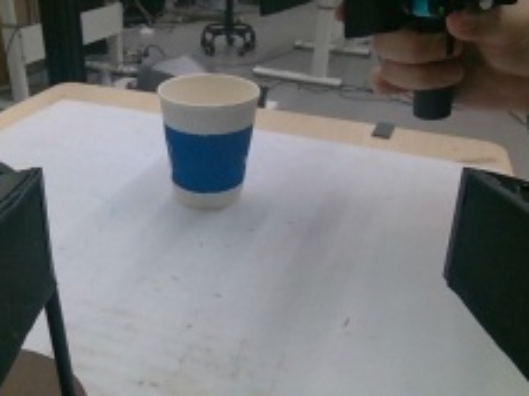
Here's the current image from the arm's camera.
How long is the cup near 216,177 in reality in centimeters?
=> 10.9 centimeters.
Ignore everything else; how wide is the cup near 216,177 in centimeters?
=> Around 6.3 centimeters across.
